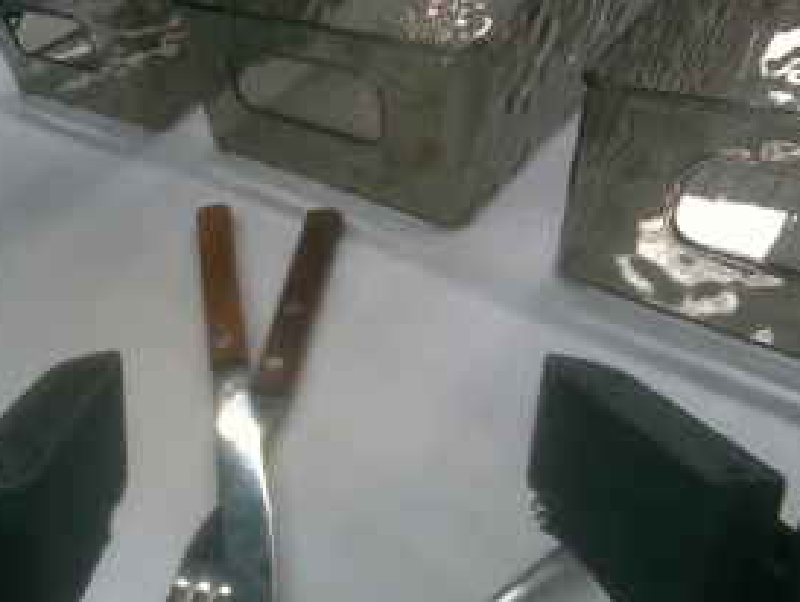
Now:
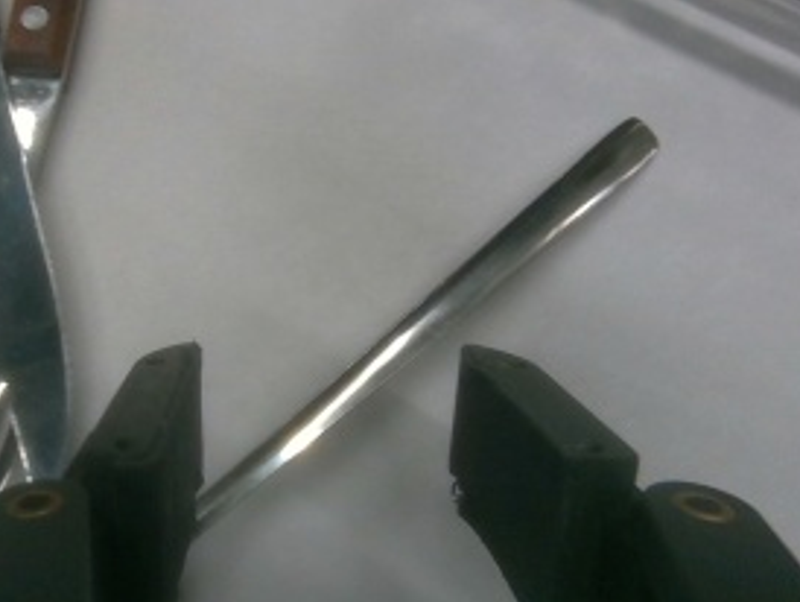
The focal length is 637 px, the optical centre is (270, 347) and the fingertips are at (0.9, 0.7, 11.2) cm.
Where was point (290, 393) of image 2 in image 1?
out of view
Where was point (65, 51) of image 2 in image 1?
[290, 383]
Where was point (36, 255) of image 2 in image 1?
[260, 506]
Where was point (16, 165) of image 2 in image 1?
[252, 447]
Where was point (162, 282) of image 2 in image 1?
[344, 534]
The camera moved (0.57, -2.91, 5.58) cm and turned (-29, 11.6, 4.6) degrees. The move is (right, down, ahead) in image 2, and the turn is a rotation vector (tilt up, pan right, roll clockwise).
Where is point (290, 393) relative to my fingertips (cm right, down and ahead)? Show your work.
Match in image 1: out of view, so can't triangulate
Estimated depth ≈ 12.9 cm
Right of the camera = (x − centre x) × depth ÷ focal length = (290 − 270) × 12.9 ÷ 637 = 0.4 cm
Down from the camera = (y − centre y) × depth ÷ focal length = (393 − 347) × 12.9 ÷ 637 = 0.9 cm
From the fingertips = (right, down, depth) − fingertips = (0.4, 0.9, 12.9) − (0.9, 0.7, 11.2) = (-0.5, 0.2, 1.7) cm
Would closing now pinch that exact spot? no
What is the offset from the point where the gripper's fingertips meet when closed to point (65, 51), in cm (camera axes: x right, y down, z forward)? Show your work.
Match in image 1: (290, 383)
Lens distortion: small
With the camera's turn undone = (290, 383) rotated by (29, -11.6, -4.6) degrees = (141, 40)
Disparity in x = 141 − 65 = 76 px
Pixels from centre = 141 − 270 = -129 px
Depth = (focal length × move right − pixels from centre × move ahead) ÷ disparity = (637 × 0.57 − (-129) × 5.58) ÷ 76 = (363.09 − (-719.82)) ÷ 76 = 1082.91 ÷ 76 = 14.2 cm
Right of the camera = (x − centre x) × depth ÷ focal length = (65 − 270) × 14.2 ÷ 637 = -4.6 cm
Down from the camera = (y − centre y) × depth ÷ focal length = (51 − 347) × 14.2 ÷ 637 = -6.6 cm
From the fingertips = (right, down, depth) − fingertips = (-4.6, -6.6, 14.2) − (0.9, 0.7, 11.2) = (-5.5, -7.3, 3.0) cm
Would closing now pinch that exact spot? no
